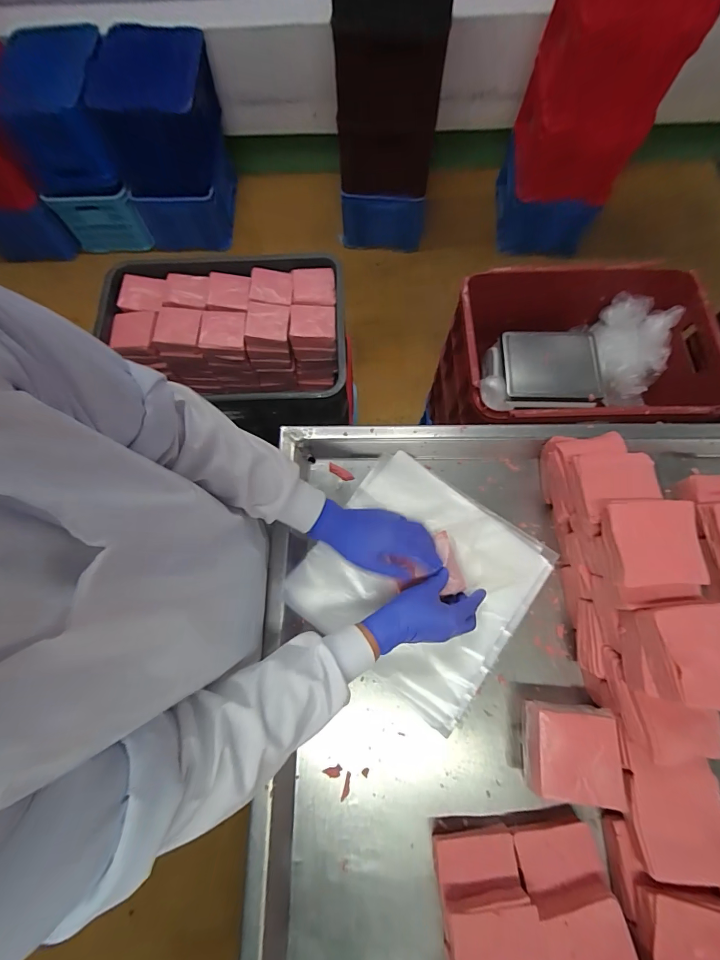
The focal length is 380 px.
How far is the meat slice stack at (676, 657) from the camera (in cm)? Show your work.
Edges: (687, 603), (687, 707)
Actual span: about 11.0 cm
Span in the image = 707 - 603 = 104 px
Distance = focal length * actual span / span in the image = 380 * 11.0 / 104 = 40.2 cm
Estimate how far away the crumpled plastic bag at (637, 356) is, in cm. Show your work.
Edges: (623, 292), (623, 406)
Actual span: about 26.8 cm
Span in the image = 406 - 292 = 114 px
Distance = focal length * actual span / span in the image = 380 * 26.8 / 114 = 89.3 cm
